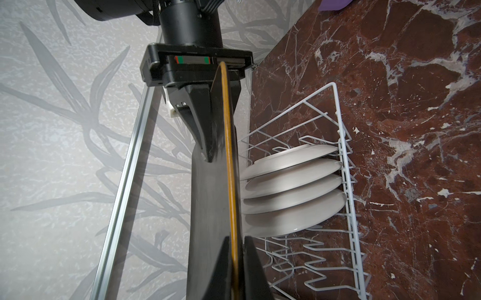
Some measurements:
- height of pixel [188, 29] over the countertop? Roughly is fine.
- about 0.33 meters
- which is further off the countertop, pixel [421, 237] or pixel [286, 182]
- pixel [286, 182]
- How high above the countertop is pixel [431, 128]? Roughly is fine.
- about 0.00 meters
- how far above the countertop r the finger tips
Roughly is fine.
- about 0.28 meters
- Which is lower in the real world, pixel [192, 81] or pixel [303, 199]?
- pixel [303, 199]
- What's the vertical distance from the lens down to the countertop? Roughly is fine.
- about 0.33 meters
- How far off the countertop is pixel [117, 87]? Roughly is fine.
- about 0.47 meters
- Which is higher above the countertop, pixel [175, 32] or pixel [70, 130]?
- pixel [70, 130]
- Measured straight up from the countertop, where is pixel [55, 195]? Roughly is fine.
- about 0.52 meters
